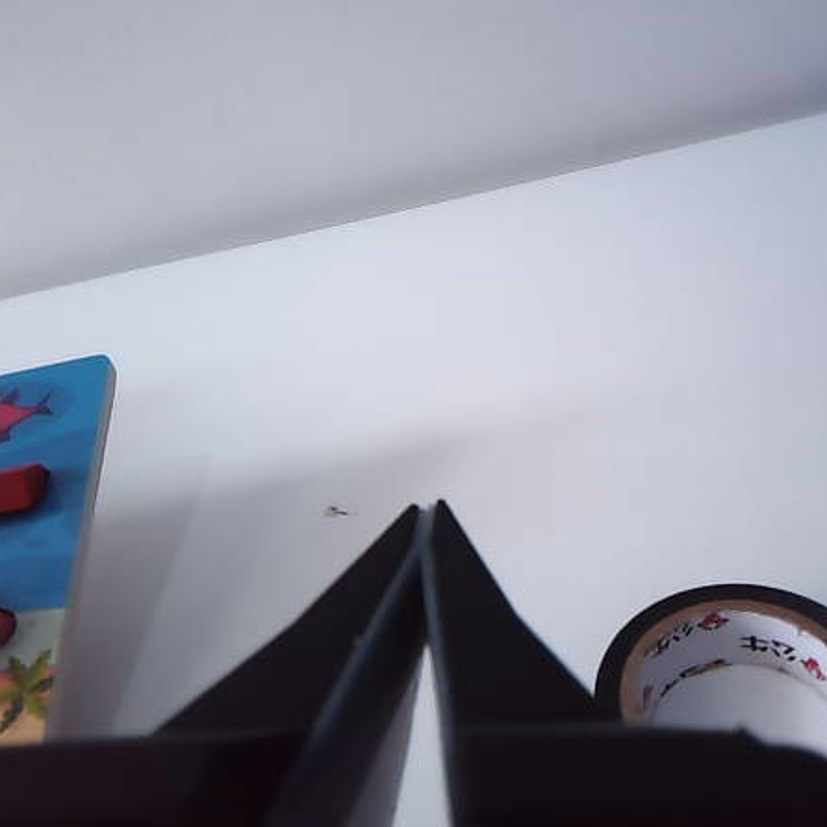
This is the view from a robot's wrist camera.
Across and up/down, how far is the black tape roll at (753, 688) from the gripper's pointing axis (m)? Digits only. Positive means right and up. (0.077, -0.096)
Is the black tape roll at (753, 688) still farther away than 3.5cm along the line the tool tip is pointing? Yes
